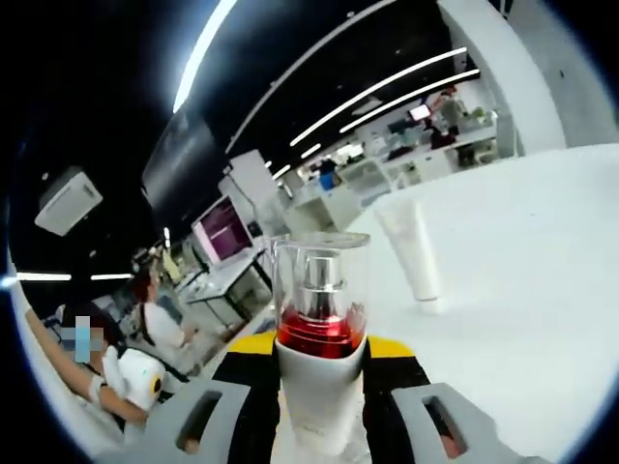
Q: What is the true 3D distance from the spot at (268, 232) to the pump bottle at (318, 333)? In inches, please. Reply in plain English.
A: Going straight from the spot at (268, 232) to the pump bottle at (318, 333) covers 172.3 inches.
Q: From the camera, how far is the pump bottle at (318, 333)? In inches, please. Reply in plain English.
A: Measured from the camera, the pump bottle at (318, 333) is 3.0 inches away.
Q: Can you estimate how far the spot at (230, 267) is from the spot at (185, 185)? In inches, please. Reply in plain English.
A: The spot at (185, 185) and the spot at (230, 267) sit about 14.8 inches from each other.
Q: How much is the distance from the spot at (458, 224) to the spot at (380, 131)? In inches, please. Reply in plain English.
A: The spot at (380, 131) lies at a distance from the spot at (458, 224) of about 181.0 inches.
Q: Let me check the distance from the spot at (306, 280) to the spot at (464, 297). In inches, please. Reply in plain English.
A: The direct distance between the spot at (306, 280) and the spot at (464, 297) works out to 12.2 inches.
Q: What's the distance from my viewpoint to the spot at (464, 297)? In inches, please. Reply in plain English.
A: The spot at (464, 297) appears at a camera distance of 10.4 inches.
